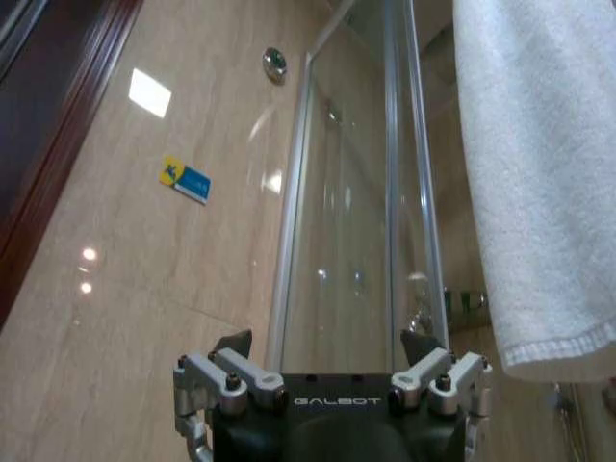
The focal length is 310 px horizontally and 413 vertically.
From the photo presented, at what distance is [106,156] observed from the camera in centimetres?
69.1

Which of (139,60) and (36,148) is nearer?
(36,148)

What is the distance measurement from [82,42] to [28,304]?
1.479 ft

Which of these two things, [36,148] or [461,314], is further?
[461,314]

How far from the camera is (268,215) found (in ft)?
2.982

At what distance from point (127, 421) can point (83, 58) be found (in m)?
0.597

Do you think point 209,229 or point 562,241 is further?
point 209,229

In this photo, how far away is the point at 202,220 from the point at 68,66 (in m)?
0.371

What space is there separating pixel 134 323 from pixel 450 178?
4.594 feet

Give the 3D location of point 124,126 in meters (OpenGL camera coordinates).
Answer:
(-0.431, 0.196, -0.730)

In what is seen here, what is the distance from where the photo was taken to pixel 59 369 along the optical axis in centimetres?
55.6

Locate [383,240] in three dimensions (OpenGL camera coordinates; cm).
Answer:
(14.2, -0.1, -61.8)

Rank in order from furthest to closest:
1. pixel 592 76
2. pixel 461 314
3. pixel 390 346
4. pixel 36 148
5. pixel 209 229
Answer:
pixel 461 314 → pixel 209 229 → pixel 36 148 → pixel 390 346 → pixel 592 76

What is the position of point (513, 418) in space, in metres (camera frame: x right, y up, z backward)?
(0.656, -0.433, -1.018)

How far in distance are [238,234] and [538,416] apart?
0.989 meters

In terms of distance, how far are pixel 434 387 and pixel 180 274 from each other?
683mm

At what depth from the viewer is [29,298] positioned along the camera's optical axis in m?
0.556

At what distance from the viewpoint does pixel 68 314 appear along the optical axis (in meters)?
0.583

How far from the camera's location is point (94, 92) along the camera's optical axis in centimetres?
70.2

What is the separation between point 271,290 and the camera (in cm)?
85.2

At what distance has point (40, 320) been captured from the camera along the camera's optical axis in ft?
1.830

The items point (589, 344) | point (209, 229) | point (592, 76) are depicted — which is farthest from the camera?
point (209, 229)

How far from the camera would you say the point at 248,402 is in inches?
5.02
